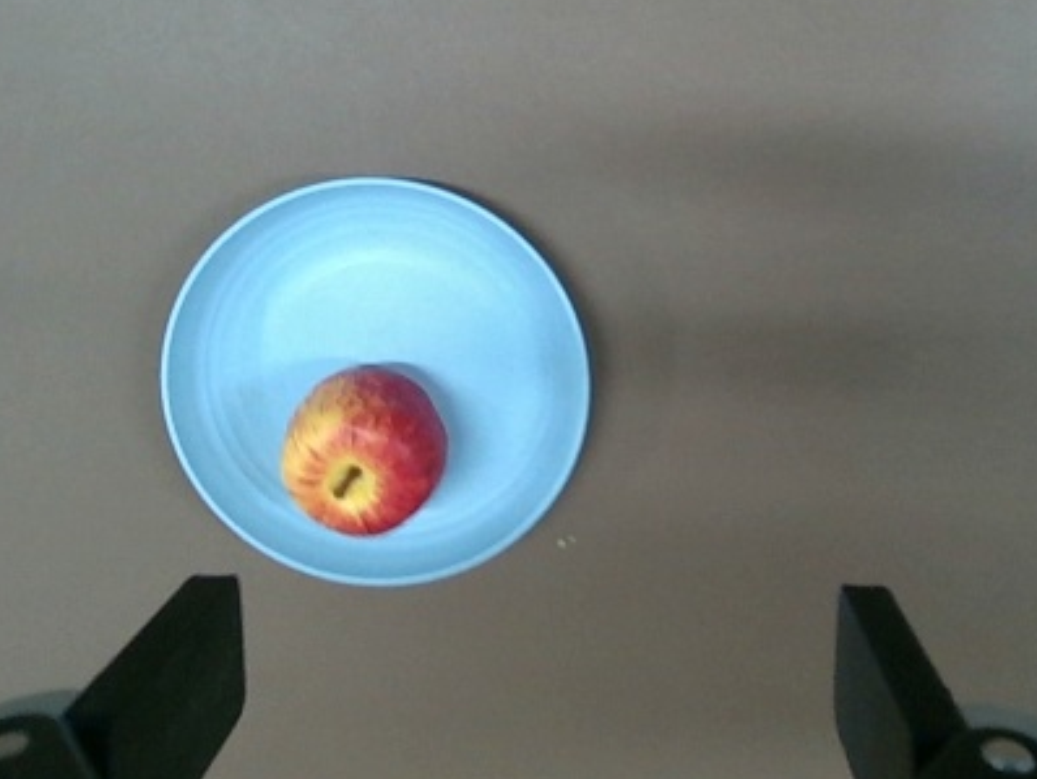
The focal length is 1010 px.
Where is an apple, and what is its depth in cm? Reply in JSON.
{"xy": [363, 465], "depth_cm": 43.9}
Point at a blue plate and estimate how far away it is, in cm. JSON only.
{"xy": [368, 269], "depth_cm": 48.2}
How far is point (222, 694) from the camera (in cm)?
14.3
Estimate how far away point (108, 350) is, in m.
0.490
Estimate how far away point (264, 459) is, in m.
0.495
